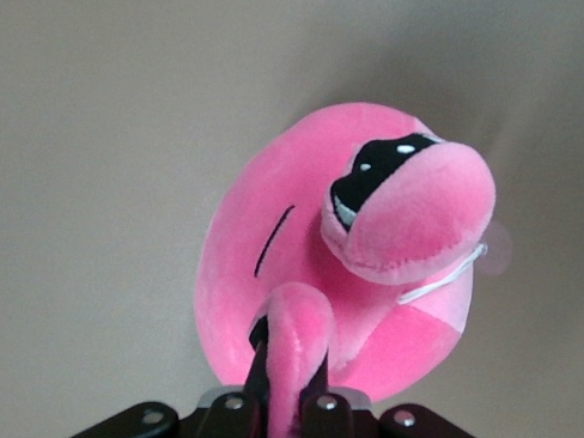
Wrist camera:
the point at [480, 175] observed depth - 146 mm
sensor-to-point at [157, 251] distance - 375 mm
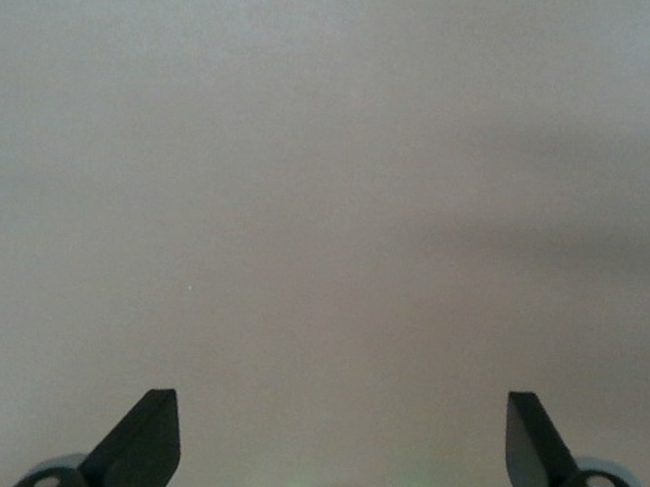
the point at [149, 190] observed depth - 651 mm
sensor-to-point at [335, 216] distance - 629 mm
